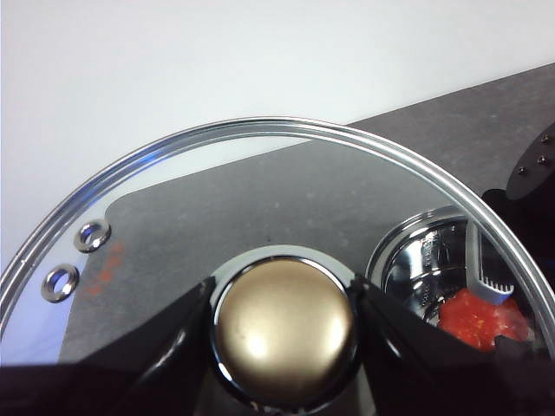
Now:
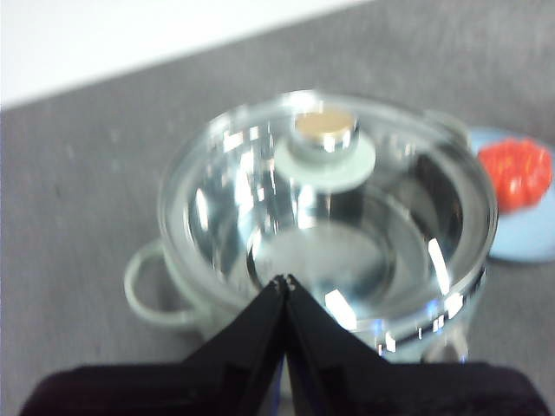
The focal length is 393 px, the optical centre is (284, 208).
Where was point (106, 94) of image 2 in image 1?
[307, 164]
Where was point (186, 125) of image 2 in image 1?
[370, 198]
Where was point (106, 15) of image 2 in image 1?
[315, 103]
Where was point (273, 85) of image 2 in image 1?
[453, 166]
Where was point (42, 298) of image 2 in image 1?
hidden
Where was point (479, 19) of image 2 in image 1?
out of view
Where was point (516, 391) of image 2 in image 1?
on the gripper
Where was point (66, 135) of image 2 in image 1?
[277, 197]
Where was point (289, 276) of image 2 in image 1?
on the gripper
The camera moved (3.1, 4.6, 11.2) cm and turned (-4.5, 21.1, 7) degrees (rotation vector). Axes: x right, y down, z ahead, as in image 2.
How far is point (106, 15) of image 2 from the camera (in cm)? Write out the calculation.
Match in image 1: (315, 103)
Lens distortion: small
Without the rotation = (315, 103) rotated by (4.5, -21.1, -7) degrees = (150, 69)
Disparity in y = 69 − 15 = 54 px
Pixels from centre = 69 − 208 = -139 px
Depth = (focal length × move down − pixels from centre × move ahead) ÷ disparity = (393 × 4.6 − (-139) × 11.2) ÷ 54 = (1807.8 − (-1556.8)) ÷ 54 = 3364.6 ÷ 54 = 62.3 cm
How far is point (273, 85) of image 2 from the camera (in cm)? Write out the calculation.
Match in image 1: (453, 166)
Lens distortion: small
Without the rotation = (453, 166) rotated by (4.5, -21.1, -7) degrees = (293, 128)
Disparity in y = 128 − 85 = 43 px
Pixels from centre = 128 − 208 = -80 px
Depth = (focal length × move down − pixels from centre × move ahead) ÷ disparity = (393 × 4.6 − (-80) × 11.2) ÷ 43 = (1807.8 − (-896)) ÷ 43 = 2703.8 ÷ 43 = 62.9 cm
